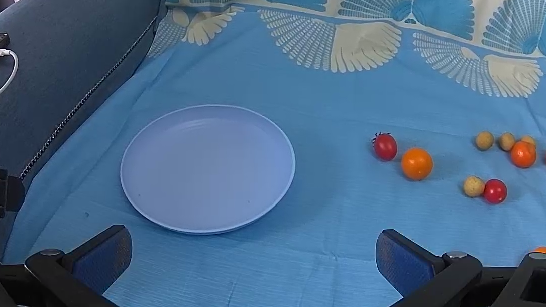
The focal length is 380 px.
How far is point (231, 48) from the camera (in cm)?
58.8
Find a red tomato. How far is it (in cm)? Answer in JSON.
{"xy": [385, 145], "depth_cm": 42.8}
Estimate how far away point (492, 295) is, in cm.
7.5
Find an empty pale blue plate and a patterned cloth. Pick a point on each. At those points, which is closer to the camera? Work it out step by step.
Empty pale blue plate: at (208, 168), depth ≈ 42.3 cm
Patterned cloth: at (359, 46), depth ≈ 60.1 cm
Comparison: 42.3 < 60.1
Answer: empty pale blue plate
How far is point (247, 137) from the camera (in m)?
0.453
